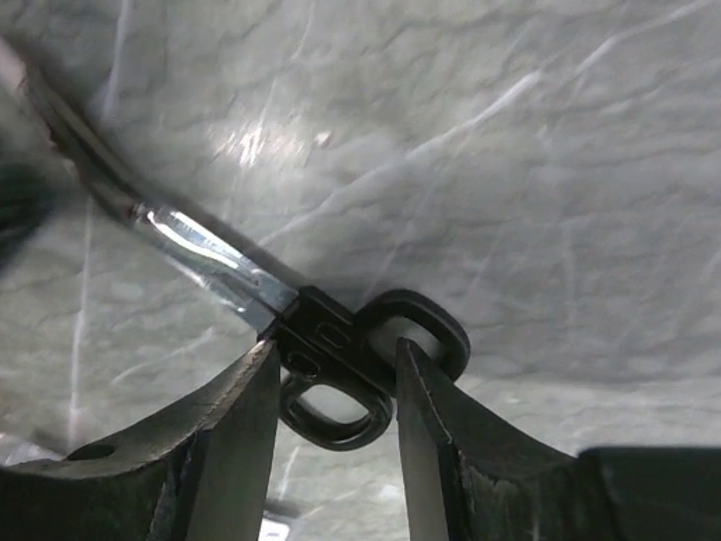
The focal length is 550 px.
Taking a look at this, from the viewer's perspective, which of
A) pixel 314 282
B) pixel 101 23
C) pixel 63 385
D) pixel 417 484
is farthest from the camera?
pixel 63 385

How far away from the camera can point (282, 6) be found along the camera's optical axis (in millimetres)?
111

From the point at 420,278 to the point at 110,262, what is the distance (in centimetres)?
8.5

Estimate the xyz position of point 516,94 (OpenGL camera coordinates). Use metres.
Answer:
(0.032, 0.036, -0.114)

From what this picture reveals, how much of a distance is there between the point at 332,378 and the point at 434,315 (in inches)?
1.38

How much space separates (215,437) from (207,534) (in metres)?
0.014

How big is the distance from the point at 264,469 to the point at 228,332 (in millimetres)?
46

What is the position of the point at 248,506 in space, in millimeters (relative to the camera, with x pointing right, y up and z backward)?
(-22, -46, -106)

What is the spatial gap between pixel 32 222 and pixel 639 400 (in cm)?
15.6

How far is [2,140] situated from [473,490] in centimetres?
14.2

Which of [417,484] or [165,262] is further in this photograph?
[165,262]

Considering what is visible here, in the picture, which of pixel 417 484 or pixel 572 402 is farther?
pixel 572 402

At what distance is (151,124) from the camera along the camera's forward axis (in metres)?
0.128

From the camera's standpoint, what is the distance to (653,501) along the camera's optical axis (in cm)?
3.1

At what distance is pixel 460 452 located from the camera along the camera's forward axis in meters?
0.074

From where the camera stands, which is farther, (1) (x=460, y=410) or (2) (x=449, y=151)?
(2) (x=449, y=151)

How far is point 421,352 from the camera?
0.134m

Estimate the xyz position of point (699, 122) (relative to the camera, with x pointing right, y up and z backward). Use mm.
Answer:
(69, 30, -112)

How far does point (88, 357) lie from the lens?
17.0 centimetres

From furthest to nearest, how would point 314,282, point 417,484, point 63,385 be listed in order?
point 63,385 > point 314,282 > point 417,484

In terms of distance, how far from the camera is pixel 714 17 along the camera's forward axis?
0.102m

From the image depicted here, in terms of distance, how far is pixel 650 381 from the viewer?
0.146 m

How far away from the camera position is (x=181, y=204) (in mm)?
138
